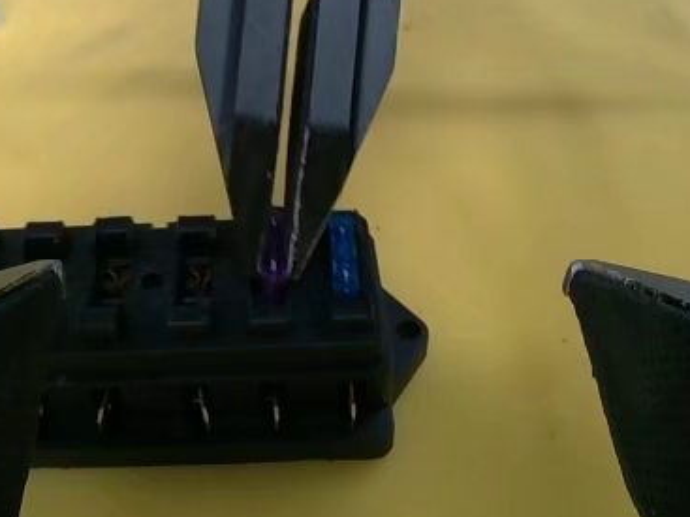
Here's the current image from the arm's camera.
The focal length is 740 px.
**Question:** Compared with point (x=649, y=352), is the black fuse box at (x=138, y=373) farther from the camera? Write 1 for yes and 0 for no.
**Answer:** 1

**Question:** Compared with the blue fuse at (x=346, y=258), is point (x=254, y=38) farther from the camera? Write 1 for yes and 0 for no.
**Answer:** 0

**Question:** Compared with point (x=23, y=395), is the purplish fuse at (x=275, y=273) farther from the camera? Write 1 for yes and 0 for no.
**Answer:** 1

